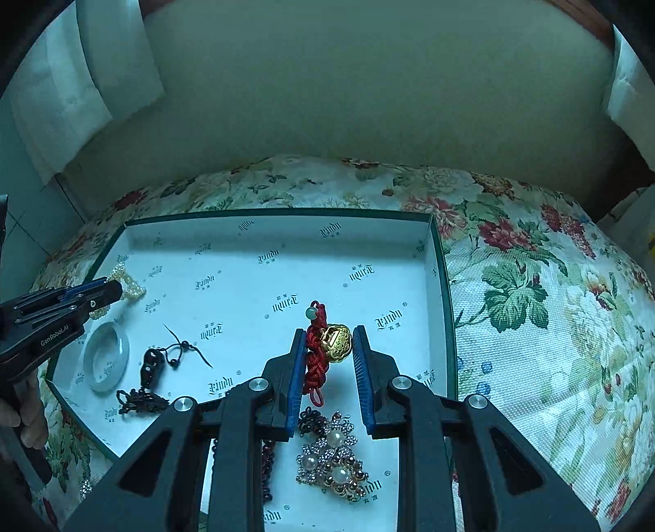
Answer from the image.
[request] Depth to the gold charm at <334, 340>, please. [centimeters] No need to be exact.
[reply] 12 cm
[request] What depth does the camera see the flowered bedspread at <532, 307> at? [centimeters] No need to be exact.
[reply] 15 cm
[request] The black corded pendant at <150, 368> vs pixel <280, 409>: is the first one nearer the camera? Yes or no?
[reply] No
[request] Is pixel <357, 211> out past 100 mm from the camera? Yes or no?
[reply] Yes
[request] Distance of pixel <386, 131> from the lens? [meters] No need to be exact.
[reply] 0.33 m
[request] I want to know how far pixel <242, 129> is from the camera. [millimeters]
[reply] 343 mm
